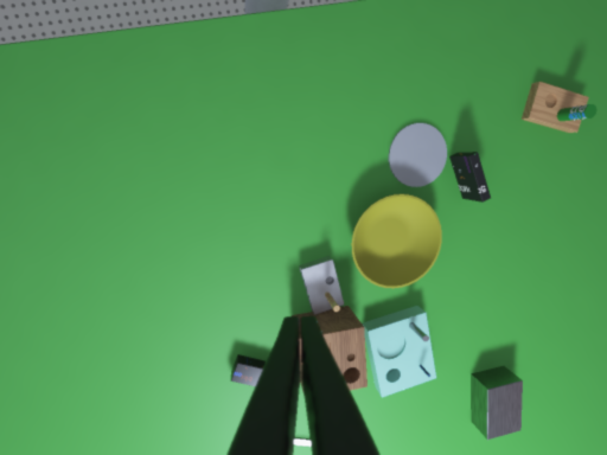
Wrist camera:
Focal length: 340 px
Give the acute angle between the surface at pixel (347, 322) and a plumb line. ~0°.
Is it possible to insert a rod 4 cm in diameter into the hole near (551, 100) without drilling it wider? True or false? False.
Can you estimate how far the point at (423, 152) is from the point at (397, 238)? ~13 cm.
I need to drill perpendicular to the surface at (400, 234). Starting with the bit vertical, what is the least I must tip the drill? ~0°.
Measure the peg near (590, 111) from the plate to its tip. ~4 cm.
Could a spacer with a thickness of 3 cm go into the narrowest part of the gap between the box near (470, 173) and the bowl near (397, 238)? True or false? True.
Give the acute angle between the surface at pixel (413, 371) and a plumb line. ~89°.
